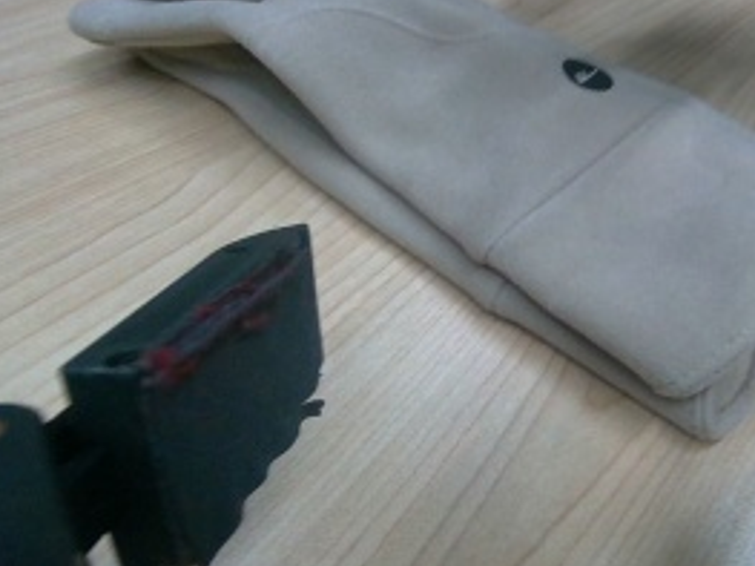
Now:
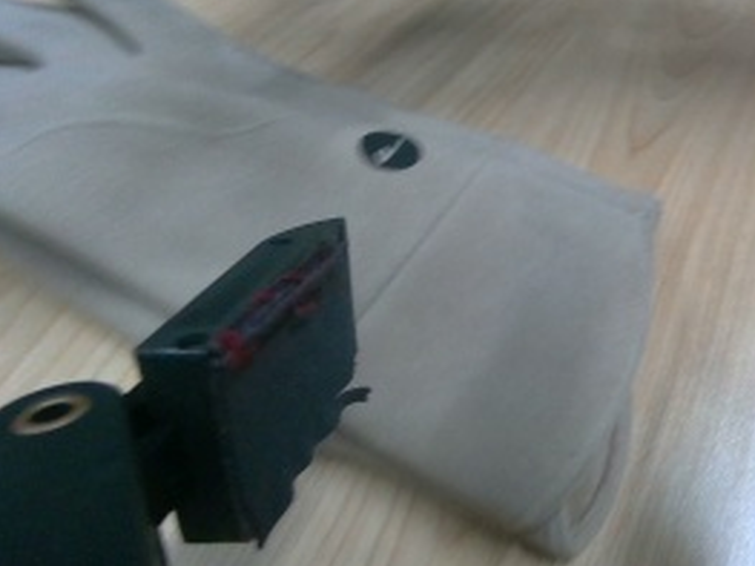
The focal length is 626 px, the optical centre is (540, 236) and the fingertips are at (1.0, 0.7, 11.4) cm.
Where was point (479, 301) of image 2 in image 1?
[651, 210]
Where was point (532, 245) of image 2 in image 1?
[704, 174]
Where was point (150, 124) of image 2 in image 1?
[391, 21]
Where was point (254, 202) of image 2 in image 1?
[463, 99]
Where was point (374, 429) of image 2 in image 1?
[549, 291]
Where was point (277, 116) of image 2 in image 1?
[492, 32]
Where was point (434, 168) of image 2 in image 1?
[623, 96]
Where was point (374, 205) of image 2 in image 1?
[569, 114]
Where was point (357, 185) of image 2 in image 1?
[556, 96]
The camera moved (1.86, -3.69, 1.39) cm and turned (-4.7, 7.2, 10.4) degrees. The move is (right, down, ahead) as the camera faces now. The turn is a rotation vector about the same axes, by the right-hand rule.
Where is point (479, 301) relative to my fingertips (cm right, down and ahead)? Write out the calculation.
Match in image 1: (651, 210)
Lens distortion: small
Corrected for the turn = (651, 210) rotated by (4.7, -7.2, -10.4) degrees = (561, 147)
Disparity in y = 147 − 301 = -154 px
Pixels from centre = 147 − 236 = -89 px
Depth = (focal length × move down − pixels from centre × move ahead) / disparity = (626 × (-3.69) − (-89) × 1.39) / (-154) = (-2309.94 − (-123.71)) / (-154) = -2186.23 / (-154) = 14.2 cm
Right of the camera = (x − centre x) × depth / focal length = (479 − 540) × 14.2 / 626 = -1.4 cm
Down from the camera = (y − centre y) × depth / focal length = (301 − 236) × 14.2 / 626 = 1.5 cm
Offset = (right, down, depth) − fingertips = (-1.4, 1.5, 14.2) − (1.0, 0.7, 11.4) = (-2.4, 0.8, 2.8) cm
Between the fingers? no
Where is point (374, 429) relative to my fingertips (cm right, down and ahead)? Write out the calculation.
Match in image 1: (549, 291)
Lens distortion: small
Corrected for the turn = (549, 291) rotated by (4.7, -7.2, -10.4) degrees = (476, 244)
Disparity in y = 244 − 429 = -185 px
Pixels from centre = 244 − 236 = 8 px
Depth = (focal length × move down − pixels from centre × move ahead) / disparity = (626 × (-3.69) − 8 × 1.39) / (-185) = (-2309.94 − 11.12) / (-185) = -2321.06 / (-185) = 12.5 cm
Right of the camera = (x − centre x) × depth / focal length = (374 − 540) × 12.5 / 626 = -3.3 cm
Down from the camera = (y − centre y) × depth / focal length = (429 − 236) × 12.5 / 626 = 3.9 cm
Offset = (right, down, depth) − fingertips = (-3.3, 3.9, 12.5) − (1.0, 0.7, 11.4) = (-4.3, 3.2, 1.1) cm
Between the fingers? no
